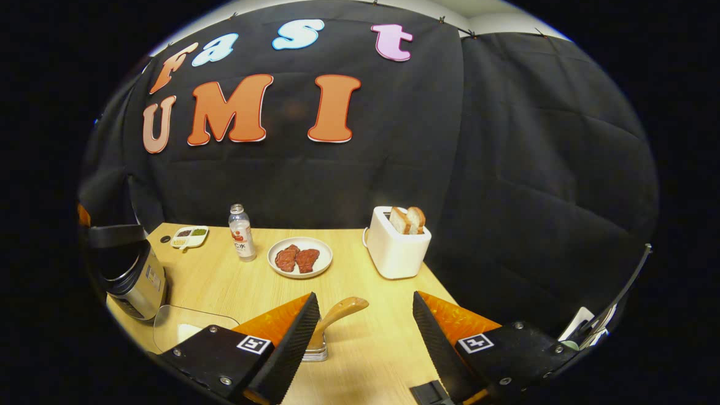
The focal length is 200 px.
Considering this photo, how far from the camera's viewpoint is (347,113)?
67.6 centimetres

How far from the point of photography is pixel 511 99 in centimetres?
49.1

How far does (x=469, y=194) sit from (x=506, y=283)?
1.426ft

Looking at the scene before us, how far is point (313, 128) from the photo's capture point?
676 mm

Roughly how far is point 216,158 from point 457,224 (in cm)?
105.2

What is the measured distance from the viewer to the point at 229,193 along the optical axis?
2.267 ft

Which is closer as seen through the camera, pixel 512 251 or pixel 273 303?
pixel 273 303

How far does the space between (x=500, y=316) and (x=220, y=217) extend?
1.254 m

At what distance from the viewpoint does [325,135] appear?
2.285 ft

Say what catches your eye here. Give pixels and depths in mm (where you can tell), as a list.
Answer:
- rice cooker (131,275)
- light wooden worktop (241,283): 421 mm

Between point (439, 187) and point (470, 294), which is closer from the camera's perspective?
point (470, 294)

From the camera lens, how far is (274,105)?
602 millimetres

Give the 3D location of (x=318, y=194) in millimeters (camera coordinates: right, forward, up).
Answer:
(-167, 779, 38)

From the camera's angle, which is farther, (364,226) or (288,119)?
(364,226)

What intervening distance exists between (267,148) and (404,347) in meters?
0.802

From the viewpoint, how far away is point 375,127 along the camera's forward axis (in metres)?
0.718

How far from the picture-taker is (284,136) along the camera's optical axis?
66.2cm

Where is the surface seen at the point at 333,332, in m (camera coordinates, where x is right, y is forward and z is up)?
(-0.057, 0.320, -0.301)
